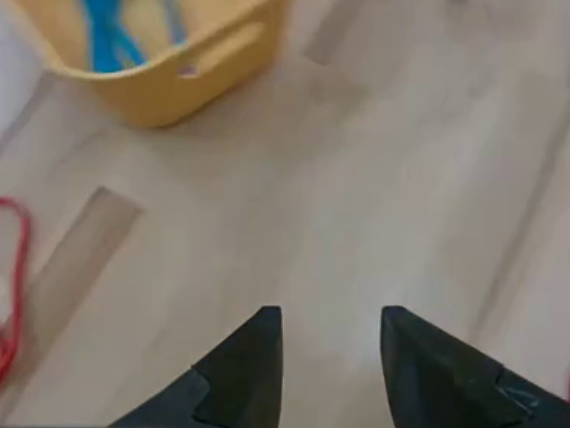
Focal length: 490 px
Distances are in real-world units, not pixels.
Query: Please give distance of point (292, 203) from point (159, 70). Roughly is fine. Write numbers in words.
Result: seventy-six millimetres
Query: How long would a straight line from point (105, 31) to point (466, 59) be? Roughly is fine. Write numbers in words.
Result: one hundred sixty-two millimetres
Query: Straight-line distance, point (245, 416) to point (82, 132)? Roughly is fine. Write numbers in words.
Result: one hundred eighty-four millimetres
Query: Checking: how far is point (82, 132) from my camera right now? Roughly is fine. Write numbers in words.
Result: two hundred fourteen millimetres
